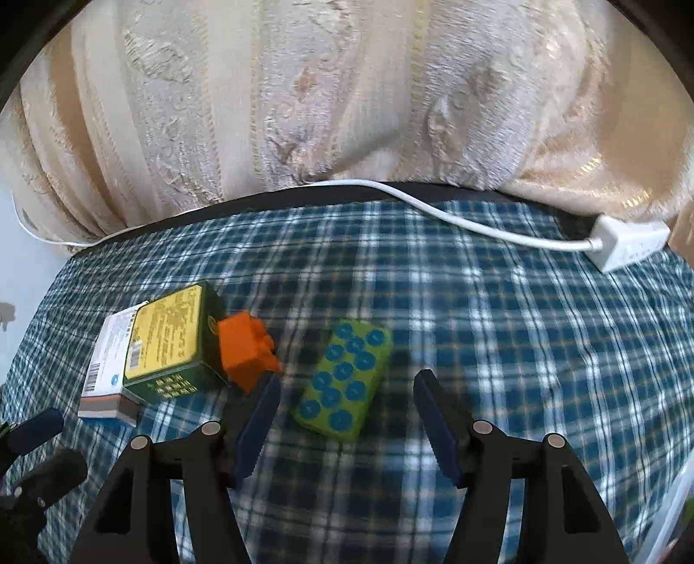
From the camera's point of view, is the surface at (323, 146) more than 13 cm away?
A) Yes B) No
A) Yes
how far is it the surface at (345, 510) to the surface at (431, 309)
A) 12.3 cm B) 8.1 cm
A) 12.3 cm
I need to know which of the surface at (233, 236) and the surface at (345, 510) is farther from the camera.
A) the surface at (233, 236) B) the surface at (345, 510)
A) the surface at (233, 236)
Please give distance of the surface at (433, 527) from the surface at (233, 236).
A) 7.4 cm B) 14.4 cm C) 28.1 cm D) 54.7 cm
C) 28.1 cm
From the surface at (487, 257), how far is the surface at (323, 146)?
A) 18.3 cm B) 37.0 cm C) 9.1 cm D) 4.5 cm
A) 18.3 cm
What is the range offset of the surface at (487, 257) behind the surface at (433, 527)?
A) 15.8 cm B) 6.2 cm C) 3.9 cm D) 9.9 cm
D) 9.9 cm
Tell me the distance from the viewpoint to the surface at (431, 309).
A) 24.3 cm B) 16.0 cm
B) 16.0 cm
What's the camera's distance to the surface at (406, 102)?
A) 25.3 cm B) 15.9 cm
B) 15.9 cm
